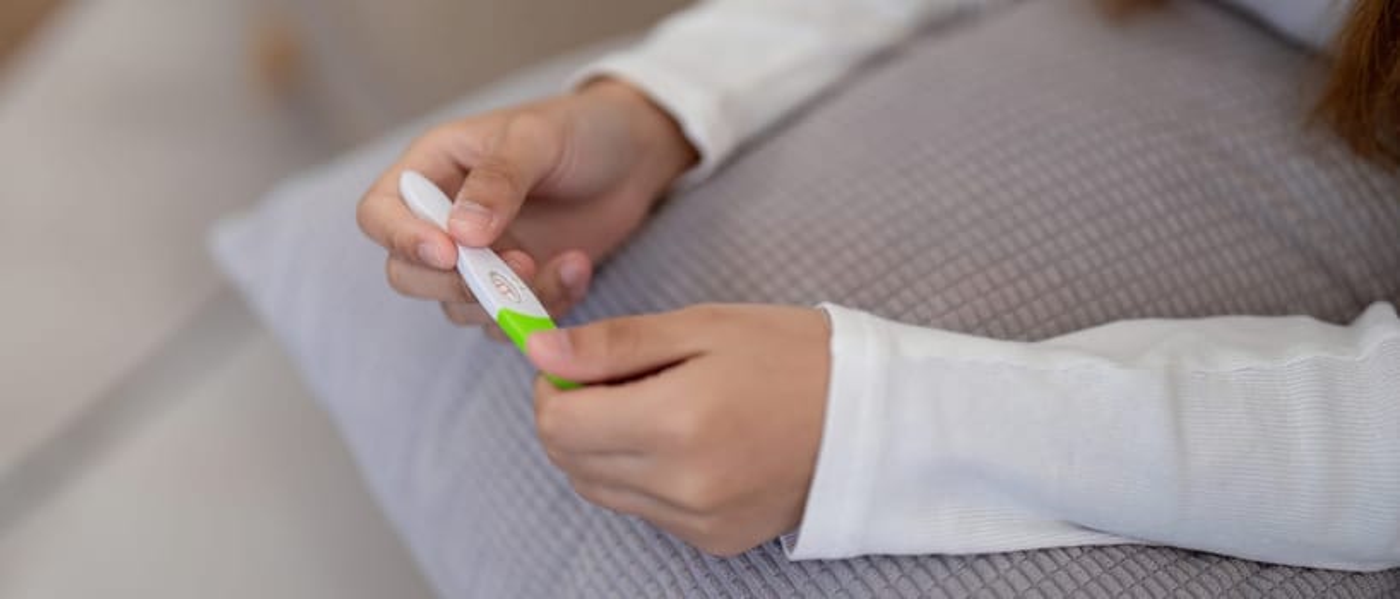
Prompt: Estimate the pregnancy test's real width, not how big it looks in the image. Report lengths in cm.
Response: about 1.6 cm

